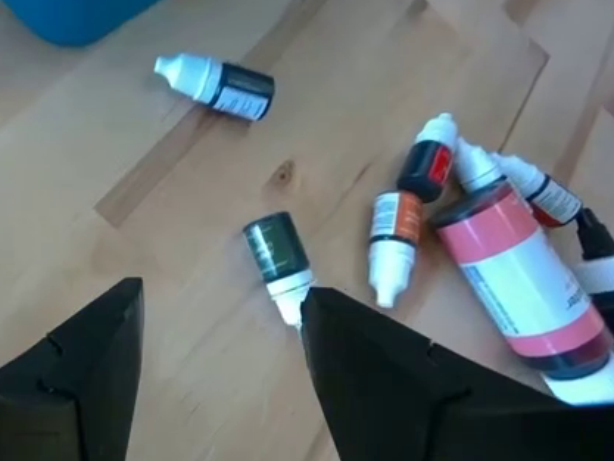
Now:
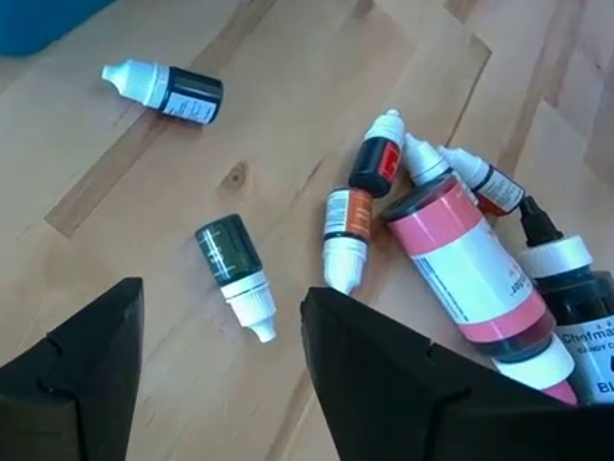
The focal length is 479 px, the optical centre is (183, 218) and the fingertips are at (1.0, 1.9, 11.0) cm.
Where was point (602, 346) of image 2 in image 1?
out of view
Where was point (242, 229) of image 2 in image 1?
[291, 226]
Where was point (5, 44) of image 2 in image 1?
[64, 35]
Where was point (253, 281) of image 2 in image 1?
[300, 279]
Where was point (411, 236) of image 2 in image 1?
[460, 243]
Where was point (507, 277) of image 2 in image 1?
[562, 291]
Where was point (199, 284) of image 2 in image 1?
[244, 281]
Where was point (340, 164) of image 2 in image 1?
[389, 166]
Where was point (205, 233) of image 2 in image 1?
[254, 229]
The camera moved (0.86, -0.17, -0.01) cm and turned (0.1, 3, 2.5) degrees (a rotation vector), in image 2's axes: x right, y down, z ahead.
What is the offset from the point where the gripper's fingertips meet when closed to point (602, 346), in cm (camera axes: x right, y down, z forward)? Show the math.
Match in image 1: out of view, so can't triangulate
Estimated depth ≈ 21.2 cm
Right of the camera ≈ 18.9 cm
Down from the camera ≈ 5.8 cm
Offset = (right, down, depth) - fingertips = (18.9, 5.8, 21.2) - (1.0, 1.9, 11.0) = (17.9, 3.9, 10.2) cm
Between the fingers? no
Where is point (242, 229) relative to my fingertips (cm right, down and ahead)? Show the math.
Match in image 1: (291, 226)
Lens distortion: small
Corrected for the turn = (291, 226) rotated by (-0.1, -3, -2.5) degrees = (265, 223)
Disparity in x = 265 - 242 = 23 px
Pixels from centre = 265 - 183 = 82 px
Depth = (focal length × move right - pixels from centre × move ahead) / disparity = (479 × 0.86 - 82 × (-0.01)) / 23 = (411.94 - (-0.82)) / 23 = 412.76 / 23 = 17.9 cm
Right of the camera = (x - centre x) × depth / focal length = (242 - 183) × 17.9 / 479 = 2.2 cm
Down from the camera = (y - centre y) × depth / focal length = (229 - 218) × 17.9 / 479 = 0.4 cm
Offset = (right, down, depth) - fingertips = (2.2, 0.4, 17.9) - (1.0, 1.9, 11.0) = (1.2, -1.5, 6.9) cm
Between the fingers? no
